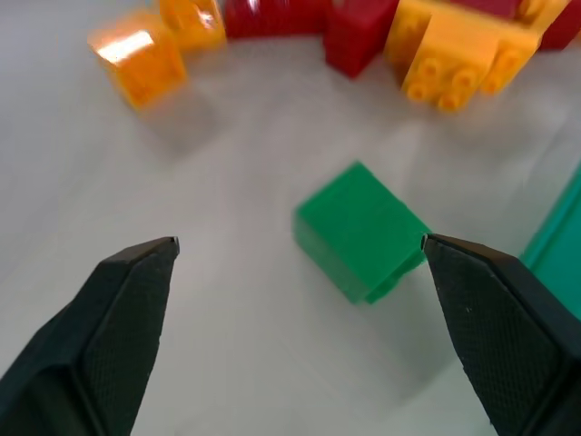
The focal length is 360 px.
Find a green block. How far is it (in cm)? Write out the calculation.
Location: (359, 233)
Endpoints: (321, 190), (400, 277)
Apparent span = √((400 - 321)² + (277 - 190)²) = 118 px
Physical span ≈ 4.3 cm
Depth = focal length · physical span / apparent span = 360 · 4.3 / 118 = 13.1 cm
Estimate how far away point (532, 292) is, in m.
0.065
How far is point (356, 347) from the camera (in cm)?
13.6
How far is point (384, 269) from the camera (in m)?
0.119
